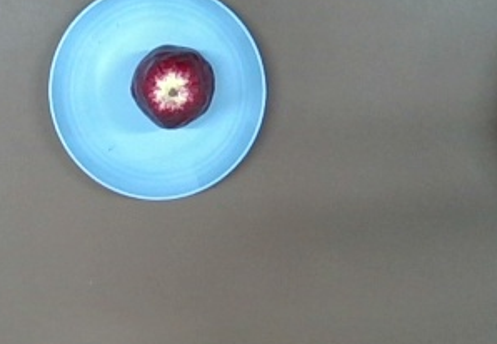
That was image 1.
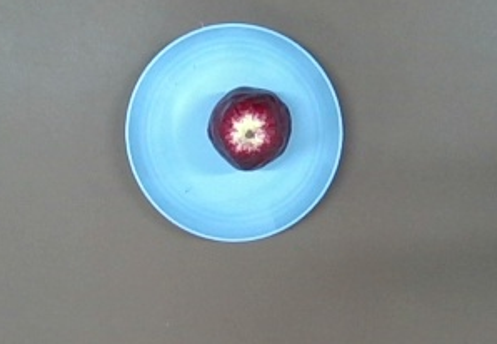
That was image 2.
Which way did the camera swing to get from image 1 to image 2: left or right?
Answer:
left
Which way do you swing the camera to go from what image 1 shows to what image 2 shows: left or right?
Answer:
left
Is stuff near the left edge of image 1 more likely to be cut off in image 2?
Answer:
no
